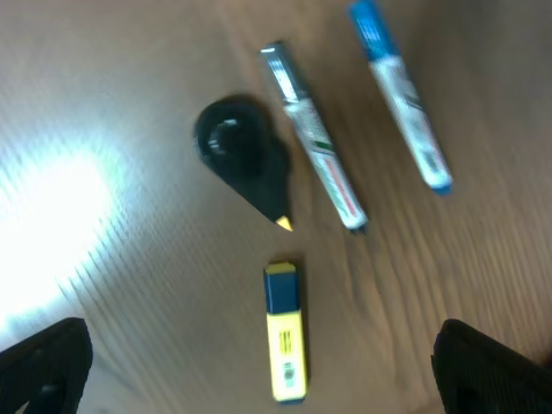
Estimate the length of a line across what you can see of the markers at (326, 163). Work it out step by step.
True span ≈ 13.9 cm
Endpoints: (269, 44), (359, 232)
Span in pixels = √((359 − 269)² + (232 − 44)²) = 208 px
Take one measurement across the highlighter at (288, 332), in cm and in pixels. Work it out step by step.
True span ≈ 2.5 cm
Endpoints: (269, 334), (303, 331)
Span in pixels = √((303 − 269)² + (334 − 331)²) = 34 px
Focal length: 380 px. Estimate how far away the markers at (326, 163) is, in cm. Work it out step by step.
Depth = focal length × true span ÷ span in pixels = 380 × 13.9 ÷ 208 = 25.4 cm
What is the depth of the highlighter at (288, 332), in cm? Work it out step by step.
Depth = focal length × true span ÷ span in pixels = 380 × 2.5 ÷ 34 = 27.9 cm
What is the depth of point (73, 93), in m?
0.23
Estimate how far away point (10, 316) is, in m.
0.26
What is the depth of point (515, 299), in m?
0.30
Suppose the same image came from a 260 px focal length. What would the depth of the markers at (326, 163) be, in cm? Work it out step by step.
Depth = focal length × true span ÷ span in pixels = 260 × 13.9 ÷ 208 = 17.4 cm
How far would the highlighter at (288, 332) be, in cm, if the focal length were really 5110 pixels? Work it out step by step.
Depth = focal length × true span ÷ span in pixels = 5110 × 2.5 ÷ 34 = 375.7 cm
